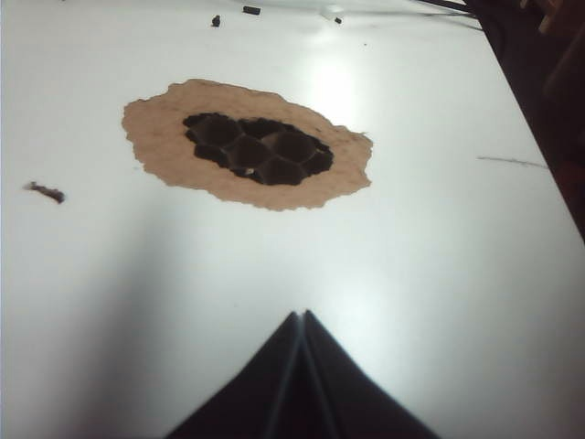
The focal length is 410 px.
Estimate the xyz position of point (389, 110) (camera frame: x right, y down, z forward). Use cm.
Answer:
(5.4, -6.6, 24.9)

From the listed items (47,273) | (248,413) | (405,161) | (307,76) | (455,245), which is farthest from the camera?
(307,76)

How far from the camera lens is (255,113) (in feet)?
0.743

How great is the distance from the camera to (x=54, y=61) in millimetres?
233

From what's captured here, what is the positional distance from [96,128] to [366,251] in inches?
5.55

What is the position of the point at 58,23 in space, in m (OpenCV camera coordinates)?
(-0.152, -0.124, 0.261)

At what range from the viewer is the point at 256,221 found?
177 mm

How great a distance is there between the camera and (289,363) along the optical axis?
77 mm

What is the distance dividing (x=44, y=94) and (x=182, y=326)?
15.3cm

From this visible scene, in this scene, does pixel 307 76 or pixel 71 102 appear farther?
pixel 307 76

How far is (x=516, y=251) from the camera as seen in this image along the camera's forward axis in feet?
0.617

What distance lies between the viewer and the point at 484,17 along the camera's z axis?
1.231 ft

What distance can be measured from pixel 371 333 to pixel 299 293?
30 mm

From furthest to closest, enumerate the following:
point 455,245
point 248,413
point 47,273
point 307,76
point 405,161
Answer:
point 307,76, point 405,161, point 455,245, point 47,273, point 248,413

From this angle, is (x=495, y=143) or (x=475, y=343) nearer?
(x=475, y=343)

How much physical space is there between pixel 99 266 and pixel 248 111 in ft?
0.381

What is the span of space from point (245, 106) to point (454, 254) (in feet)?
0.440

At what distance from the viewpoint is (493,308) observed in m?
0.166

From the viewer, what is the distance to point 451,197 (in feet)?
0.675

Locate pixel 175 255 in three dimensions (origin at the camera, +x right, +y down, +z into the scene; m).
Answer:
(-0.048, 0.013, 0.160)

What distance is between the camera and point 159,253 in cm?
15.9

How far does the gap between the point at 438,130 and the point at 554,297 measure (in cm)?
11.2
